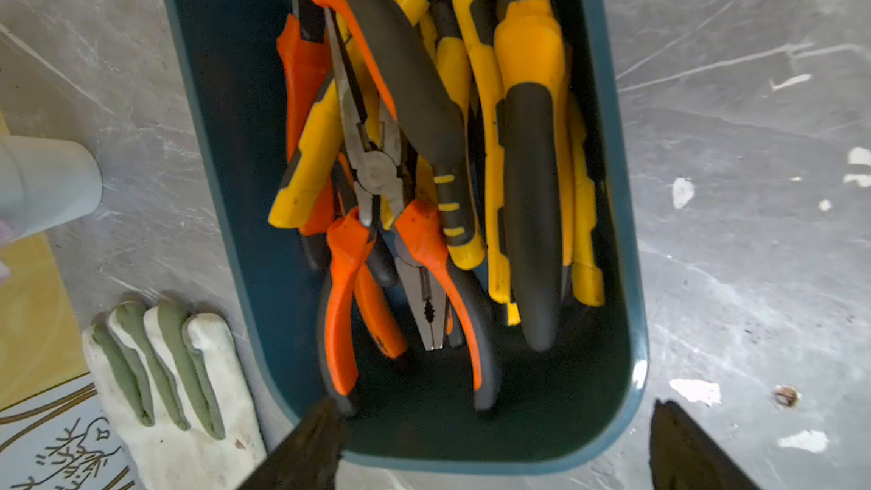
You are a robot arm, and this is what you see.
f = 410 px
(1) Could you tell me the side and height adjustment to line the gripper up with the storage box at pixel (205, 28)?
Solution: 11.9 centimetres left and 6.8 centimetres up
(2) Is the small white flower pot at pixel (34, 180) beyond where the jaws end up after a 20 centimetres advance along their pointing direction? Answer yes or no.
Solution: no
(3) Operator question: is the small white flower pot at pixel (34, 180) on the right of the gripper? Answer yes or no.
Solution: no
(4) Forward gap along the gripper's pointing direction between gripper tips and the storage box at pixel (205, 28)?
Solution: 11.9 centimetres
